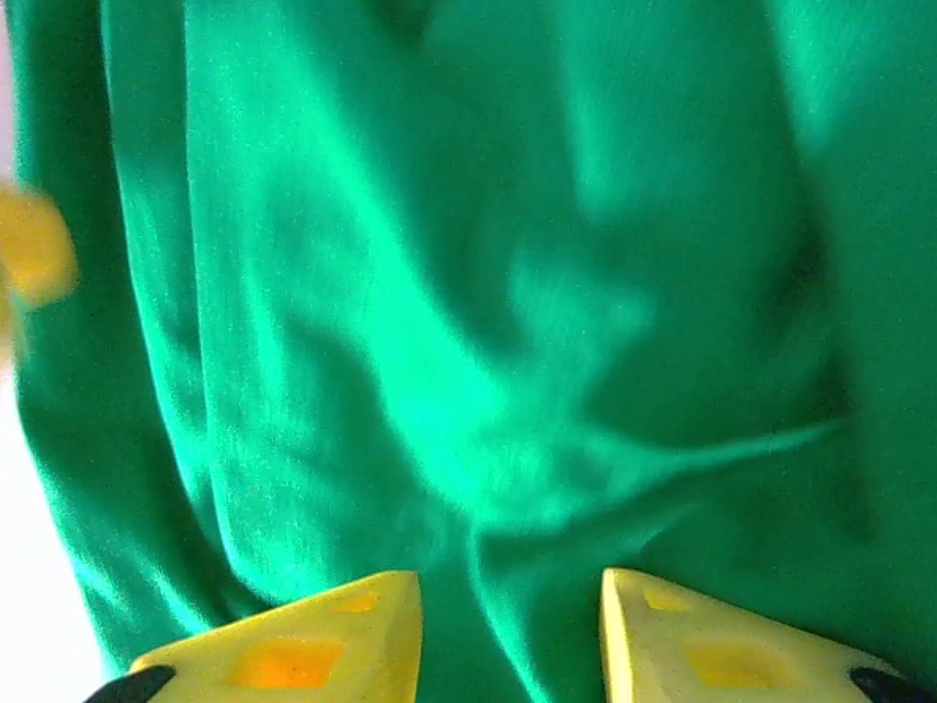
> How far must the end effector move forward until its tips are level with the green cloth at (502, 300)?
Around 0.5 inches forward.
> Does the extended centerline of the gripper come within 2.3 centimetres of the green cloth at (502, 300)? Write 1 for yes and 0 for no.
0
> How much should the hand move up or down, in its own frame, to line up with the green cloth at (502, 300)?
Go 1.7 inches up.
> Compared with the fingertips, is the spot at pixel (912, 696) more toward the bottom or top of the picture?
The spot at pixel (912, 696) is nearer the bottom of the picture than the fingertips.
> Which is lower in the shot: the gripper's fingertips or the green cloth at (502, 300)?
The gripper's fingertips are lower in the shot.
